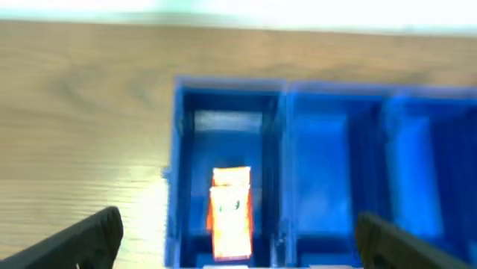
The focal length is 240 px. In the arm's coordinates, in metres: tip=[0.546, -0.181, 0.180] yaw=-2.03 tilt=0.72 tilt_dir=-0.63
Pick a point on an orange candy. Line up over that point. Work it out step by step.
Orange candy: pixel (232, 213)
Where the gripper would land: (220, 206)
Offset right in the image: about 0.011 m
Offset up in the image: about -0.006 m
Image right, in the arm's axes = (cos(yaw), sin(yaw)) = (cos(-2.03), sin(-2.03)) = (-0.443, -0.896)
Image up, in the arm's axes = (-sin(yaw), cos(yaw)) = (0.896, -0.443)
Move = offset right * image right + offset up * image up = 0.011 * (-0.443, -0.896) + (-0.006) * (0.896, -0.443) = (-0.010, -0.007) m
Goal = tip + move = (0.546, -0.181) + (-0.010, -0.007) = (0.536, -0.188) m
Distance to move = sqrt((-0.010)^2 + (-0.007)^2) = 0.012 m
Lined up before the move (within 0.02 m)? 0.012 < 0.02, so yes
